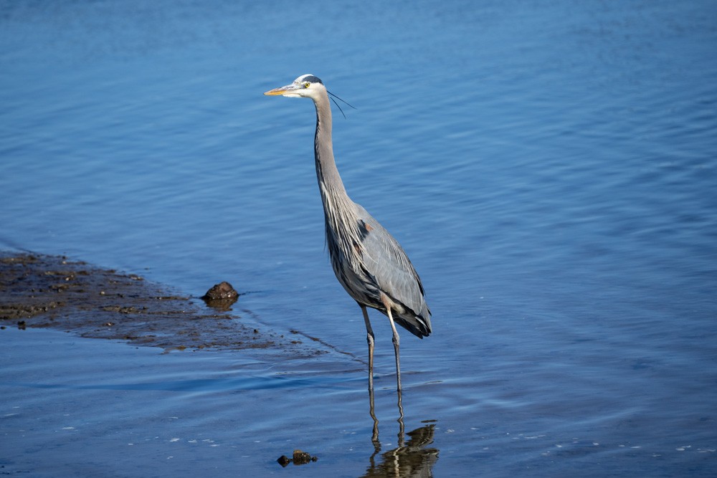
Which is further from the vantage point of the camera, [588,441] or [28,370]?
[28,370]

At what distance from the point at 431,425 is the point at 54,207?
12227mm

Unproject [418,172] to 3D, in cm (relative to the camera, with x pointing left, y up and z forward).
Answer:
(-79, 87, 2441)

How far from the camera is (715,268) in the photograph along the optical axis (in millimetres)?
17000

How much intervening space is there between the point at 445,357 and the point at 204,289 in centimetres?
396

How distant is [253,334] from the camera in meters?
15.5

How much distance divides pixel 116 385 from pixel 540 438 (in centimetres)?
347

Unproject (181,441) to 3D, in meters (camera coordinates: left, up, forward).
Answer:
(1.13, -1.29, 11.84)

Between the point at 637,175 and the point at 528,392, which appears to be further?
the point at 637,175

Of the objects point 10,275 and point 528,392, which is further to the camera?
point 10,275

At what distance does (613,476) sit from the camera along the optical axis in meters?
10.6

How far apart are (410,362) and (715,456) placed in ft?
13.2

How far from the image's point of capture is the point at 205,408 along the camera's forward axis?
12.8 metres

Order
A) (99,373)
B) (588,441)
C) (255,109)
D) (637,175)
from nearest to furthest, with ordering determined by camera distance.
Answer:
(588,441), (99,373), (637,175), (255,109)

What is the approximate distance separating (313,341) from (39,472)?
4609 mm

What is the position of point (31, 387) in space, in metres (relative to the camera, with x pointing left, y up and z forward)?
(2.37, -1.07, 13.47)

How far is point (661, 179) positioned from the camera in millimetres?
21859

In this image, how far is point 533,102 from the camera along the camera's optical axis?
98.9 ft

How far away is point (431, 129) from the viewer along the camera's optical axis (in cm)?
2827

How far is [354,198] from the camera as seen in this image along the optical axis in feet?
73.5

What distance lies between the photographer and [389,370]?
14.3m

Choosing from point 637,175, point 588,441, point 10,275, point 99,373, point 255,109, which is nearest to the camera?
point 588,441

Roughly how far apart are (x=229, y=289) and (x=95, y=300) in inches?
48.3
